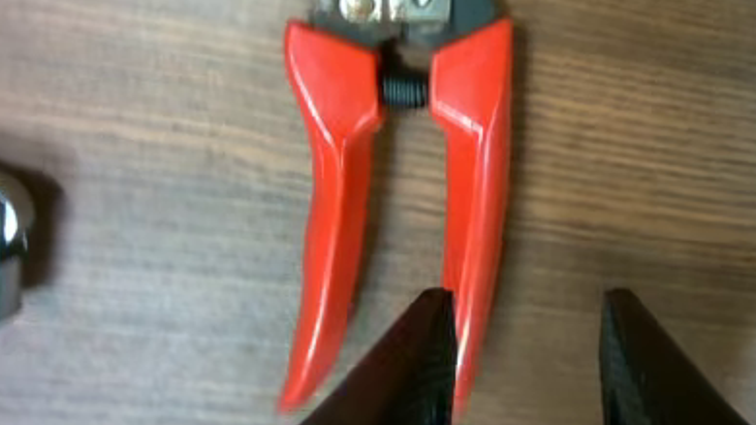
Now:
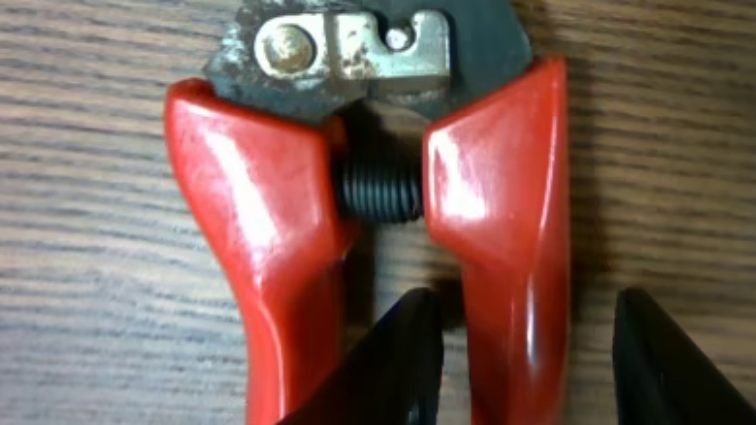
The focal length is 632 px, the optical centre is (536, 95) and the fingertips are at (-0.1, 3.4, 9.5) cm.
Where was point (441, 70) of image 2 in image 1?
[444, 18]
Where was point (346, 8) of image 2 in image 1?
out of view
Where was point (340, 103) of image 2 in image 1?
[385, 38]
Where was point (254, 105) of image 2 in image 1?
[336, 34]
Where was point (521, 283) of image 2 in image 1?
[482, 146]
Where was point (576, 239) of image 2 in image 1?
[514, 136]
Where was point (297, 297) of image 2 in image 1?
[352, 145]
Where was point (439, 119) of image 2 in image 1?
[440, 47]
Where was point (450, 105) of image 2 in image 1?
[447, 39]
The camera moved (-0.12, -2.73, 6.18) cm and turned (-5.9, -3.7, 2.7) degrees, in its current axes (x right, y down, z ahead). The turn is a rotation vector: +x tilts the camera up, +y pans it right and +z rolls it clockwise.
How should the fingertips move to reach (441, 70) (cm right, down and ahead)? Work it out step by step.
In image 1: (444, 18)
Lens distortion: small
With the camera's turn undone = (444, 18) rotated by (5.9, 3.7, -2.7) degrees = (479, -45)
Parallax in y = -45 - 70 = -115 px
Pixels from centre = -45 - 95 = -140 px
Depth = (focal length · move down - pixels from centre · move ahead) / parallax = (632 · (-2.73) - (-140) · 6.18) / (-115) = (-1725.36 - (-865.2)) / (-115) = -860.16 / (-115) = 7.5 cm
Right of the camera = (x - centre x) · depth / focal length = (441 - 536) · 7.5 / 632 = -1.1 cm
Down from the camera = (y - centre y) · depth / focal length = (70 - 95) · 7.5 / 632 = -0.3 cm
Offset = (right, down, depth) - fingertips = (-1.1, -0.3, 7.5) - (-0.1, 3.4, 9.5) = (-1.0, -3.7, -2.0) cm
If I closed now, would that point be between the fingertips? no
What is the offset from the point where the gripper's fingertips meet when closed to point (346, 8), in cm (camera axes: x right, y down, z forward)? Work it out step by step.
In image 1: out of view, so can't triangulate
Depth ≈ 7.7 cm
Right of the camera = (x - centre x) · depth / focal length = (346 - 536) · 7.7 / 632 = -2.3 cm
Down from the camera = (y - centre y) · depth / focal length = (8 - 95) · 7.7 / 632 = -1.1 cm
Offset = (right, down, depth) - fingertips = (-2.3, -1.1, 7.7) - (-0.1, 3.4, 9.5) = (-2.2, -4.5, -1.8) cm
If I closed now, would that point be between the fingertips? no
